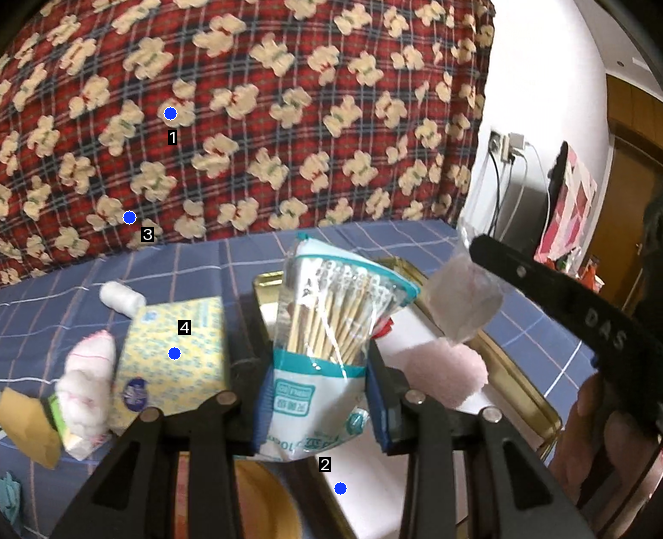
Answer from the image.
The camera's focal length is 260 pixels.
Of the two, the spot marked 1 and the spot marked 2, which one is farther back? the spot marked 1
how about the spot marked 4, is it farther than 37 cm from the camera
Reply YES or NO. NO
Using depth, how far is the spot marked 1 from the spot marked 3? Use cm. 18.3 cm
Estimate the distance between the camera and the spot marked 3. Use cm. 33.6 cm
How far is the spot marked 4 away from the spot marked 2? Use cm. 15.8 cm
